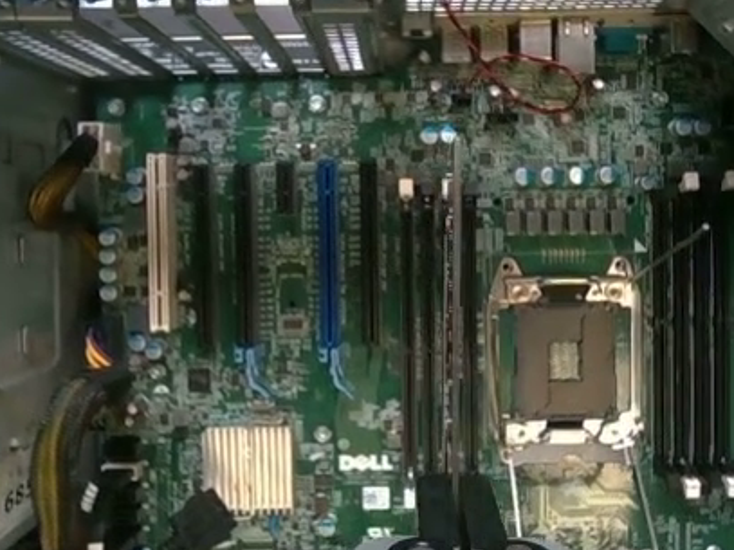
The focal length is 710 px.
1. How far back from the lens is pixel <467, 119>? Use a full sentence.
From where the picture was taken, pixel <467, 119> is about 13.7 inches away.
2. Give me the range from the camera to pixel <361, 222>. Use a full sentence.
Pixel <361, 222> is at a depth of 13.7 inches.
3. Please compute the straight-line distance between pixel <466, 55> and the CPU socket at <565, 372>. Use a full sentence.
The distance separating pixel <466, 55> and the CPU socket at <565, 372> is roughly 6.5 inches.
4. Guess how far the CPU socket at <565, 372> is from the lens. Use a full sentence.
The CPU socket at <565, 372> appears at a camera distance of 14.0 inches.
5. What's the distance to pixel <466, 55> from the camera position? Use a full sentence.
Relative to the camera, pixel <466, 55> sits at a depth of 13.0 inches.
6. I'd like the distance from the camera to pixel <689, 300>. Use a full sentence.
Measured from the camera, pixel <689, 300> is 13.7 inches away.
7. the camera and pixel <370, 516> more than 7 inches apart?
Yep.
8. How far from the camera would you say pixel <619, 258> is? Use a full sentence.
Along the camera's viewing axis, pixel <619, 258> is 13.8 inches out.
